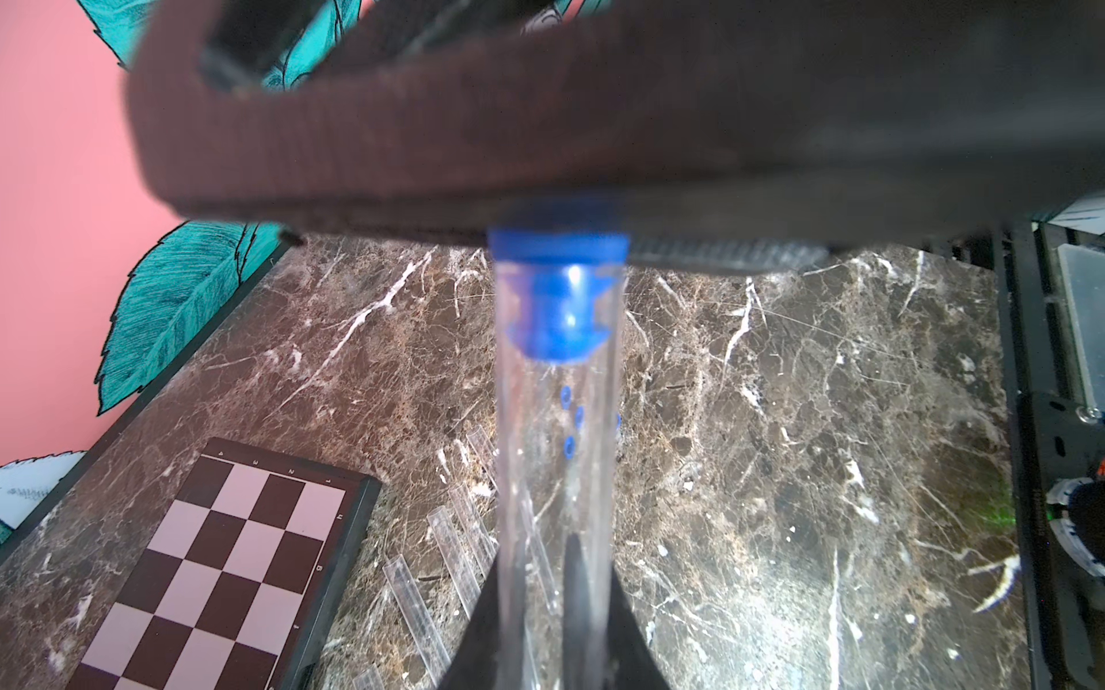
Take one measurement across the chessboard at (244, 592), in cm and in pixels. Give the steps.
Physical size ≈ 14.6 cm
Edges: (143, 553), (329, 626)
Size in pixels = √((329 - 143)² + (626 - 553)²) = 200 px
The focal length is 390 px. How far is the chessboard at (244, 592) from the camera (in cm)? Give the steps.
Depth = focal length × physical size / size in pixels = 390 × 14.6 / 200 = 28.5 cm
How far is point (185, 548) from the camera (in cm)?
28.0
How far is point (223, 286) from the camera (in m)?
0.44
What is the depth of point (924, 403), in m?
0.34
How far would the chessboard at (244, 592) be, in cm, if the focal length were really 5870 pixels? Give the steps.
Depth = focal length × physical size / size in pixels = 5870 × 14.6 / 200 = 428.5 cm
